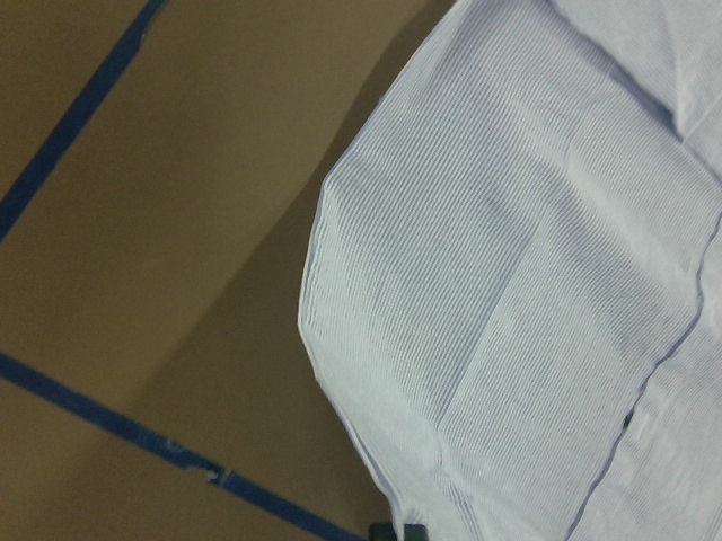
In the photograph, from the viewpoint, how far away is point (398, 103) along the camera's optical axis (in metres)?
0.29

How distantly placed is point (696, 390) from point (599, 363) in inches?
3.25

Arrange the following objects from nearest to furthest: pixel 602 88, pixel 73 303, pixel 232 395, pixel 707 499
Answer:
pixel 73 303 < pixel 232 395 < pixel 602 88 < pixel 707 499

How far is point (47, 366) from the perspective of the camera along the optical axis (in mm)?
250

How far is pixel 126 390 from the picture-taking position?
0.26 m

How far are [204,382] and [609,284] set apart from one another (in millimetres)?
258

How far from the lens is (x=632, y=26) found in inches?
13.22

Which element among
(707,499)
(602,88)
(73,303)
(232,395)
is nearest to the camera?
(73,303)

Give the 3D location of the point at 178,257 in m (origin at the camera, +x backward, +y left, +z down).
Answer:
(-0.265, 0.092, -0.008)

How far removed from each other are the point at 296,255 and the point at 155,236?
7.1 centimetres

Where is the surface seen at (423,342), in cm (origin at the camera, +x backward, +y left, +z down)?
(-30.1, -3.6, 3.9)

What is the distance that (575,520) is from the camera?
1.105ft

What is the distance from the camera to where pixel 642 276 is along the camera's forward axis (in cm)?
35.1

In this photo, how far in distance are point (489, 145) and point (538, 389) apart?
153mm

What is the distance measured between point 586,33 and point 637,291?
0.556ft

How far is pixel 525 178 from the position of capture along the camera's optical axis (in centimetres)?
32.1

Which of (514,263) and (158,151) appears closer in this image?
(158,151)

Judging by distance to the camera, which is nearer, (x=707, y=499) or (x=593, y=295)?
(x=593, y=295)

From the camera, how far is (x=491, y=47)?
31.0 cm

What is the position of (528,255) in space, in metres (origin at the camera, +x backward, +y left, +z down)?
(-0.322, -0.102, -0.011)

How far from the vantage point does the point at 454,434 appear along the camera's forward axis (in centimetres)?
30.7

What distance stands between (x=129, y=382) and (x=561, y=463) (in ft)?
0.86

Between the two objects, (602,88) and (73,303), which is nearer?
(73,303)
